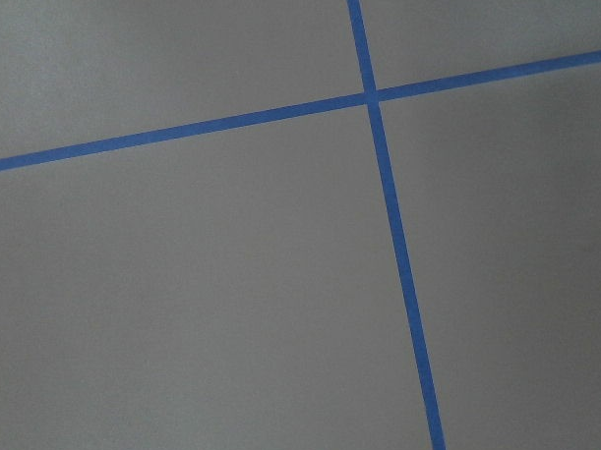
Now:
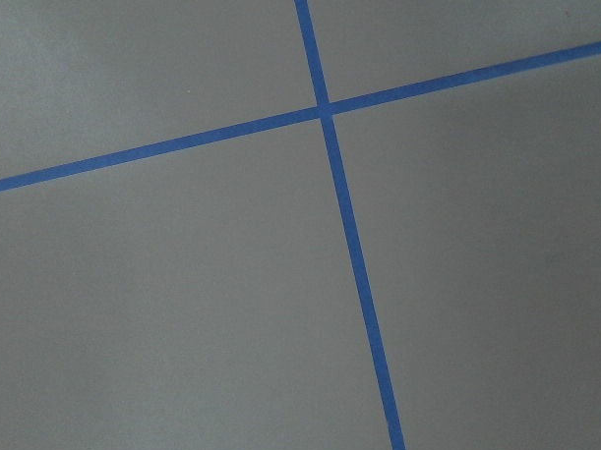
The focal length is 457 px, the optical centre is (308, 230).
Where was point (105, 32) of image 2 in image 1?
[155, 11]
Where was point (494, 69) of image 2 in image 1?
[536, 65]
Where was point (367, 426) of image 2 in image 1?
[405, 411]
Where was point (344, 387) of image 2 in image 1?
[383, 371]
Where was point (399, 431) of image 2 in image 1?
[437, 417]
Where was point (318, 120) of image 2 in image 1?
[364, 106]
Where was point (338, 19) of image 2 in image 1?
[387, 10]
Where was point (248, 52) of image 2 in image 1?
[297, 37]
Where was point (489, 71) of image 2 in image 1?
[531, 67]
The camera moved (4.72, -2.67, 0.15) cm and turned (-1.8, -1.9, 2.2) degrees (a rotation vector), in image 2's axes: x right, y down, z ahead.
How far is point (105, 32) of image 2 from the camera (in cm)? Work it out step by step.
Match in image 1: (155, 11)
Lens distortion: small
Corrected for the turn = (155, 11) rotated by (1.8, 1.9, -2.2) degrees = (161, 1)
Disparity in x = 161 - 105 = 56 px
Pixels from centre = 161 - 308 = -147 px
Depth = (focal length * move right - pixels from centre * move ahead) / disparity = (457 * 4.72 - (-147) * 0.15) / 56 = (2157.04 - (-22.05)) / 56 = 2179.09 / 56 = 38.9 cm
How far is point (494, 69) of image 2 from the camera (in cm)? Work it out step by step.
Match in image 1: (536, 65)
Lens distortion: small
Corrected for the turn = (536, 65) rotated by (1.8, 1.9, -2.2) degrees = (551, 36)
Disparity in x = 551 - 494 = 57 px
Pixels from centre = 551 - 308 = 243 px
Depth = (focal length * move right - pixels from centre * move ahead) / disparity = (457 * 4.72 - 243 * 0.15) / 57 = (2157.04 - 36.45) / 57 = 2120.59 / 57 = 37.2 cm
